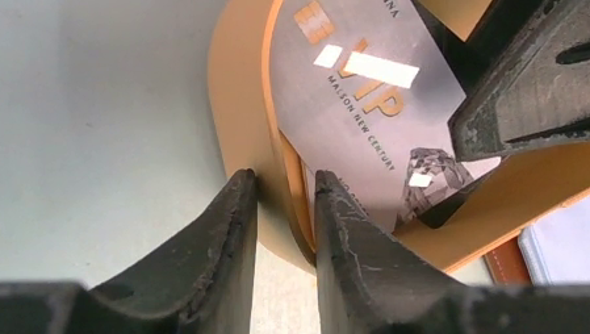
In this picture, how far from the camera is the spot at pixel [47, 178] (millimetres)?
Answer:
approx. 149 millimetres
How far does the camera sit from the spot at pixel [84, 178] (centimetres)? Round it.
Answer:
approx. 15 centimetres
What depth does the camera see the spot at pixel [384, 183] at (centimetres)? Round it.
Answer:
approx. 18 centimetres
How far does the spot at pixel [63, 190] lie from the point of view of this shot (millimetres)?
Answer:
approx. 152 millimetres
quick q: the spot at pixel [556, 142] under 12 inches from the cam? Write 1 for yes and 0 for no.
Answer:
1
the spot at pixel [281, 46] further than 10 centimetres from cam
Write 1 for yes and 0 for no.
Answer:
1
